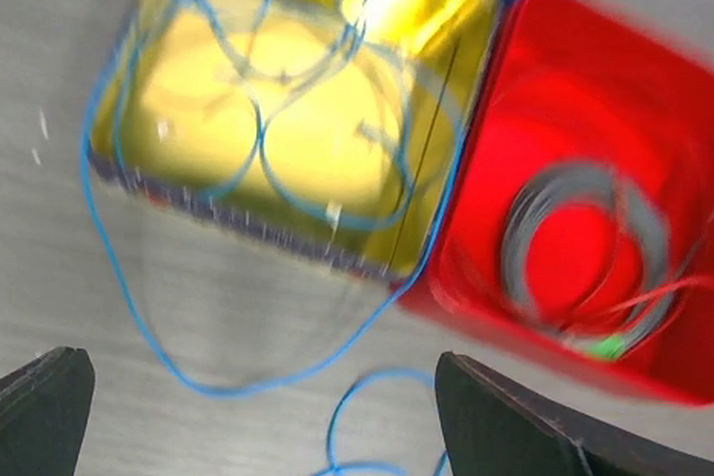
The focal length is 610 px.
In image terms, the vertical direction the grey coil at (576, 181) must move to reach the red box at (584, 86) is up.
to line up with the gripper, the red box at (584, 86) should go in the frame to the left.
In the image, the sideways direction toward the grey coil at (576, 181) for the gripper is right.
